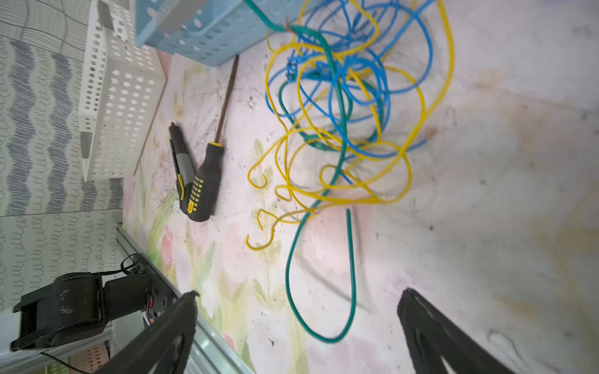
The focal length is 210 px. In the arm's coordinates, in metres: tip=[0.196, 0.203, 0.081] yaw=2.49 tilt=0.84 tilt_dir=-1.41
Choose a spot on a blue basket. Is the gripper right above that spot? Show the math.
Blue basket: at (223, 27)
Going straight down, the gripper lands at: (360, 265)
Offset right in the picture ≈ -0.103 m
Offset up in the picture ≈ 0.187 m
Picture right, in the arm's axes = (cos(yaw), sin(yaw)) = (cos(2.49), sin(2.49)) = (-0.795, 0.606)
Picture up, in the arm's axes = (-sin(yaw), cos(yaw)) = (-0.606, -0.795)
Move = offset right × picture right + offset up × picture up = -0.103 × (-0.795, 0.606) + 0.187 × (-0.606, -0.795) = (-0.031, -0.211) m
New position = tip + move = (0.196, 0.203) + (-0.031, -0.211) = (0.165, -0.008) m
Length of the move = √((-0.031)² + (-0.211)²) = 0.213 m
Lined up (within 0.02 m)? 0.213 ≥ 0.02, so no
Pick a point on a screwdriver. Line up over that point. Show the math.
Screwdriver: at (198, 184)
Going straight down, the gripper lands at: (360, 265)
Offset right in the picture ≈ -0.185 m
Offset up in the picture ≈ 0.059 m
Picture right, in the arm's axes = (cos(yaw), sin(yaw)) = (cos(2.49), sin(2.49)) = (-0.795, 0.606)
Picture up, in the arm's axes = (-sin(yaw), cos(yaw)) = (-0.606, -0.795)
Move = offset right × picture right + offset up × picture up = -0.185 × (-0.795, 0.606) + 0.059 × (-0.606, -0.795) = (0.111, -0.159) m
New position = tip + move = (0.196, 0.203) + (0.111, -0.159) = (0.307, 0.044) m
Length of the move = √(0.111² + (-0.159)²) = 0.194 m
Already lined up (within 0.02 m)? 0.194 ≥ 0.02, so no
